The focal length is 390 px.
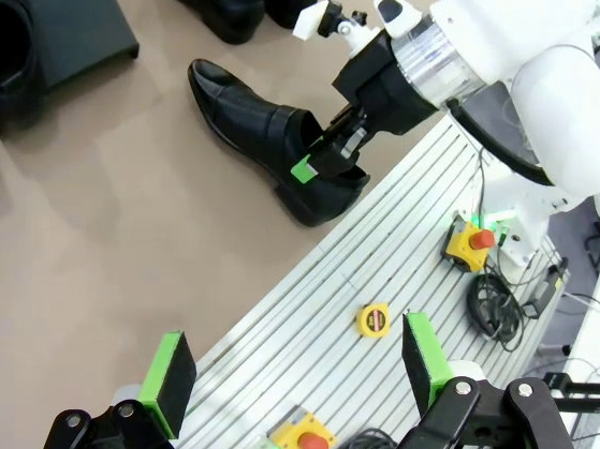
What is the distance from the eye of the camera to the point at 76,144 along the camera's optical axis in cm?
43.5

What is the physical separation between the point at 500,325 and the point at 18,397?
0.856m

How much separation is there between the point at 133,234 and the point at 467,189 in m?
0.709

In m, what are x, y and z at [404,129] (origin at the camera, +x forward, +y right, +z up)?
(0.355, 0.099, 0.091)

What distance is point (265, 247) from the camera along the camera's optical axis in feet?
1.628

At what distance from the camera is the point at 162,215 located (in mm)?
458

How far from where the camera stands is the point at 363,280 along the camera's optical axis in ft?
2.272

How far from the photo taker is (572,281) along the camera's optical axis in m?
2.061

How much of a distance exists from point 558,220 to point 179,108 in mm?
2471

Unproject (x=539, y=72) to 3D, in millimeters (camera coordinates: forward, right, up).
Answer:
(268, 203, 128)

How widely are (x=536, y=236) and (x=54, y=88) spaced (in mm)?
918

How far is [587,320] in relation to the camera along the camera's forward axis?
2.522ft

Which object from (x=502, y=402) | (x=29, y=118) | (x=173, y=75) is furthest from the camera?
(x=173, y=75)

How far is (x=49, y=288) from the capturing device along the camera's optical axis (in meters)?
0.388

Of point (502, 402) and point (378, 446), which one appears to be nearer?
point (502, 402)

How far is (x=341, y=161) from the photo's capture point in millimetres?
380

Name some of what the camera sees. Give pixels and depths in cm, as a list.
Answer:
- ribbed metal rail [397,237]: 73.8 cm
- yellow tape measure [375,319]: 65.9 cm
- low black stand [98,13]: 39.9 cm

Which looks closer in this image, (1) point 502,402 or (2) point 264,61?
(1) point 502,402
